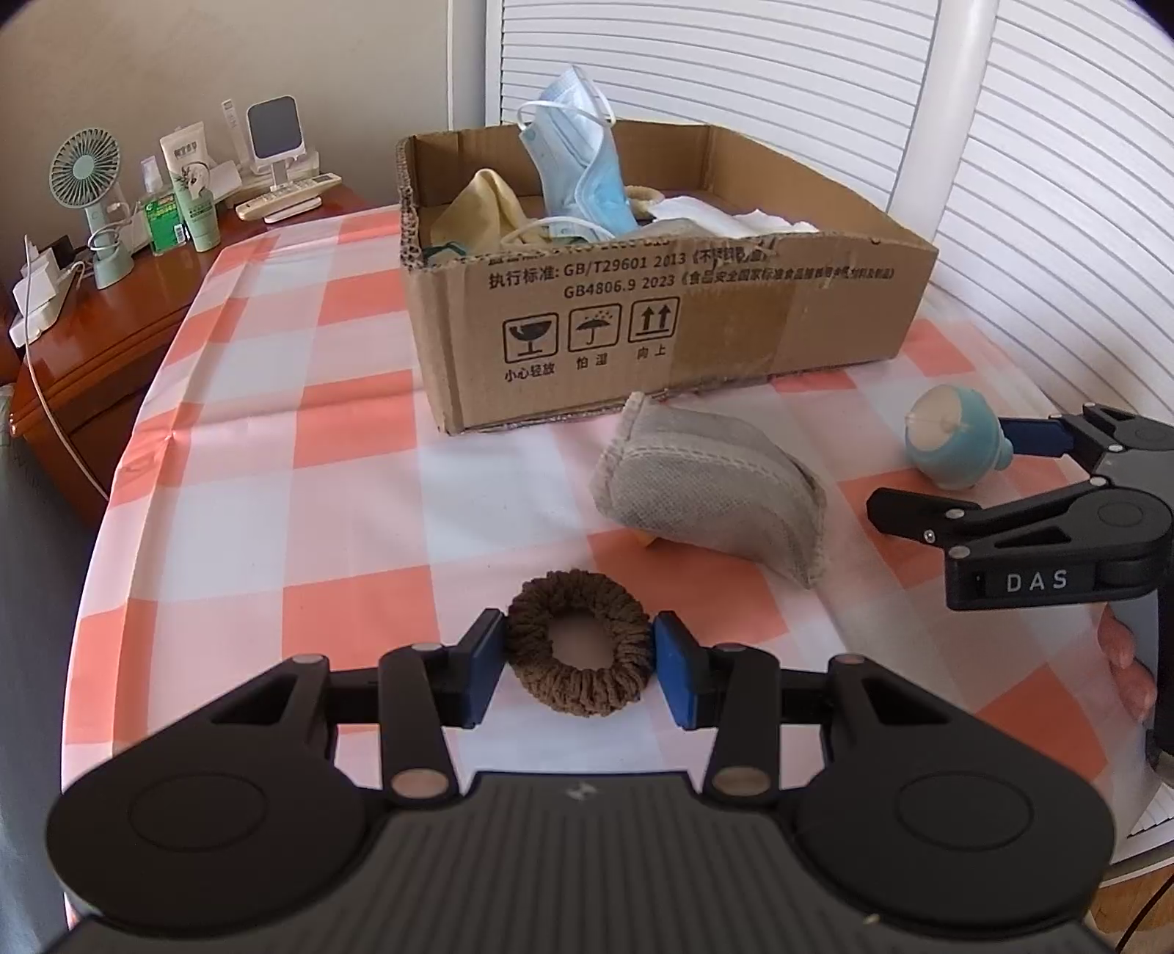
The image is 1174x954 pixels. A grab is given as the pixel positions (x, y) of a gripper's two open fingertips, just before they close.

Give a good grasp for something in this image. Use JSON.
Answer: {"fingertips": [[904, 407], [991, 495]]}

